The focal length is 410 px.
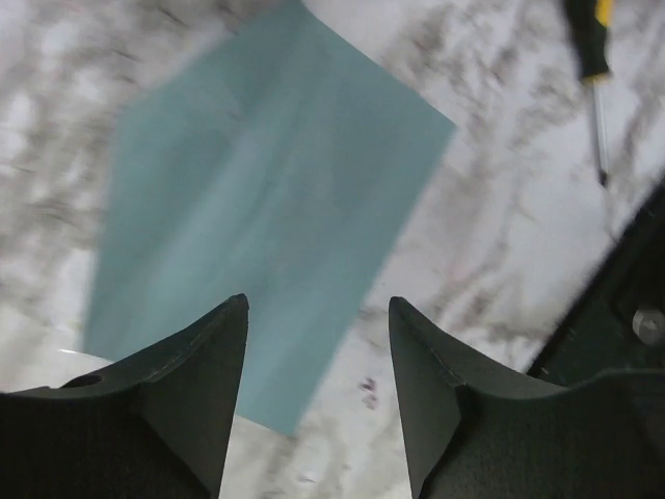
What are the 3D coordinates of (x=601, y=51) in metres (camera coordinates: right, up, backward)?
(0.181, 0.139, -0.275)

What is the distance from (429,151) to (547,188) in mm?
96

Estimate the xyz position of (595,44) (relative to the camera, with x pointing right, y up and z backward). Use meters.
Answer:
(0.176, 0.143, -0.273)

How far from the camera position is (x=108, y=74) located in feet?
0.680

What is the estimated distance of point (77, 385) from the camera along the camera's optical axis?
0.072 metres

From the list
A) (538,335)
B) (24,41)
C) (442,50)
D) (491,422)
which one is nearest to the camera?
(491,422)

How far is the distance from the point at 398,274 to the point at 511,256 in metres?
0.087

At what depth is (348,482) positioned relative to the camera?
260 mm

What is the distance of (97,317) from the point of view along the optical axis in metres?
0.213

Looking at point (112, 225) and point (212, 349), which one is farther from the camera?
point (112, 225)

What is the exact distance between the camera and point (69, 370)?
211 mm

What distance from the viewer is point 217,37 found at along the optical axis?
221mm

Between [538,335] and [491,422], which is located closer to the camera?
[491,422]

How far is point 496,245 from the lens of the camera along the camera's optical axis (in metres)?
0.279

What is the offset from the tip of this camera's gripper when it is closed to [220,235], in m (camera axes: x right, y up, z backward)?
(-0.057, 0.029, -0.077)

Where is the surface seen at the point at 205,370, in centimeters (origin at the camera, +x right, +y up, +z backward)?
(-3.2, -2.8, -9.9)

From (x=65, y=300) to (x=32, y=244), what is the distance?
32 millimetres

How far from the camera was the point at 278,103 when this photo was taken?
0.232 meters

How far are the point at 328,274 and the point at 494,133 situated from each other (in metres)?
0.147

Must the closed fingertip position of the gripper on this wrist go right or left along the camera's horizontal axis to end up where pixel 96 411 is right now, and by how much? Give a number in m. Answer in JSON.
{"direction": "left", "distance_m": 0.026}

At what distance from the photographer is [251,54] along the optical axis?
0.226m

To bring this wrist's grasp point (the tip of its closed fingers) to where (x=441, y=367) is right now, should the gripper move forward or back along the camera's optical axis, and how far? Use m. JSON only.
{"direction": "back", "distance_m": 0.067}

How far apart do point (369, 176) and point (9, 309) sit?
0.205 m

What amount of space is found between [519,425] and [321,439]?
0.753 feet

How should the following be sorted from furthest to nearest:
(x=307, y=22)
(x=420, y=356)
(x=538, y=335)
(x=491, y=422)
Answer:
1. (x=538, y=335)
2. (x=307, y=22)
3. (x=420, y=356)
4. (x=491, y=422)

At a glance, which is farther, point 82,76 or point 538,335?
point 538,335

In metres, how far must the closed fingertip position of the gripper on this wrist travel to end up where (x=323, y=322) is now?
0.101
